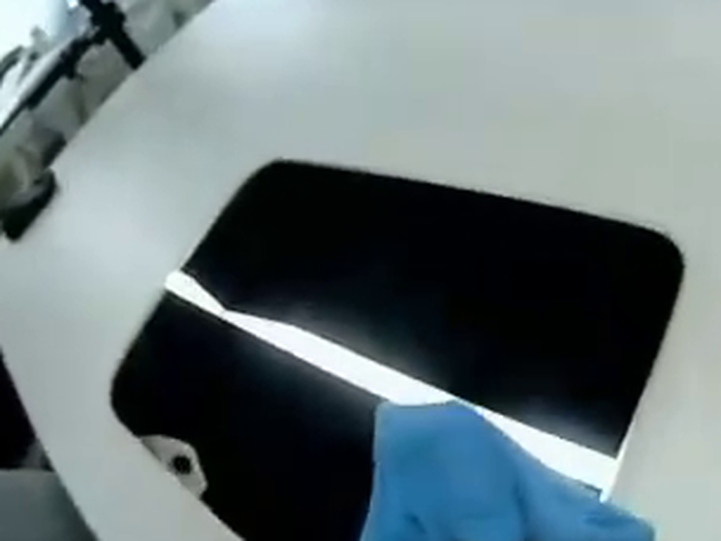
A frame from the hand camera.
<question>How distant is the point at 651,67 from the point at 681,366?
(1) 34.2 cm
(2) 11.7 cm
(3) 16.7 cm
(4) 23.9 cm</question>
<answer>3</answer>
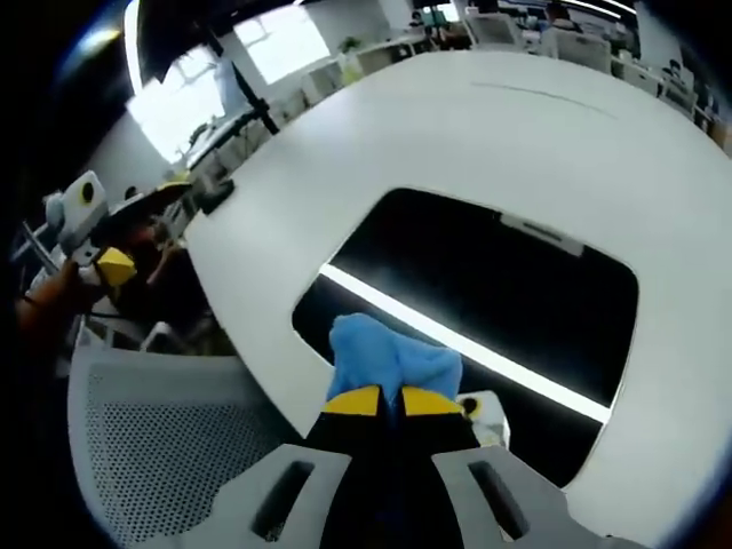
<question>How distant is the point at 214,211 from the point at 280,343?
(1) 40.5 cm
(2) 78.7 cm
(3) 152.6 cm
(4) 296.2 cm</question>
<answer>1</answer>
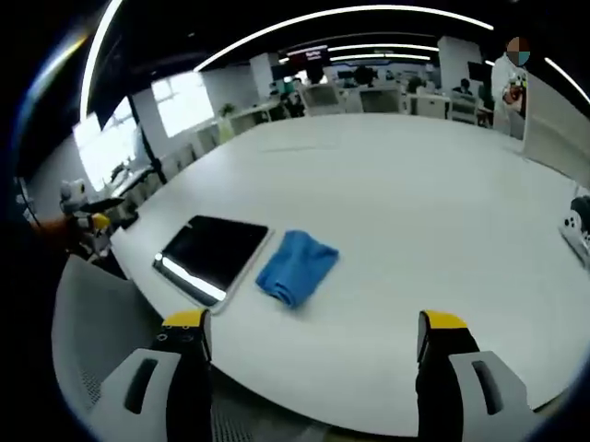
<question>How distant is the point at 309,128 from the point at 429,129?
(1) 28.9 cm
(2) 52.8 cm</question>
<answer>2</answer>
